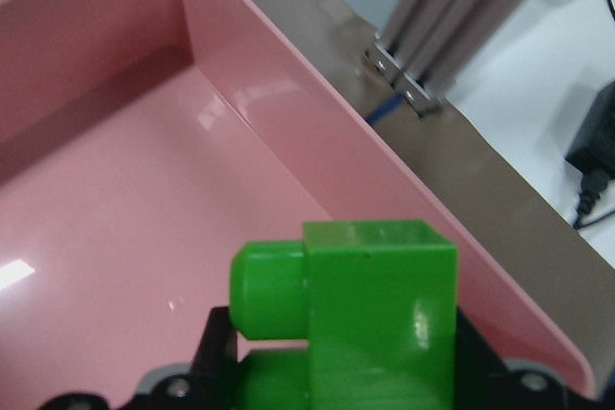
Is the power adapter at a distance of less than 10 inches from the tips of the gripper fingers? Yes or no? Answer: no
